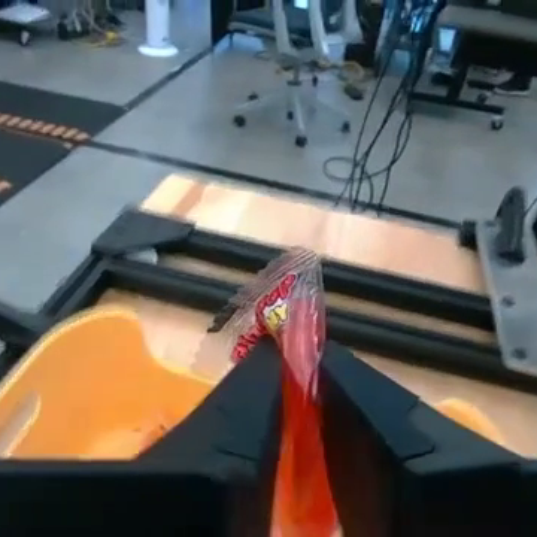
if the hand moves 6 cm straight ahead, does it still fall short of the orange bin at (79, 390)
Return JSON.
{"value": true}
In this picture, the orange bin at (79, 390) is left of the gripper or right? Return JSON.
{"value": "left"}
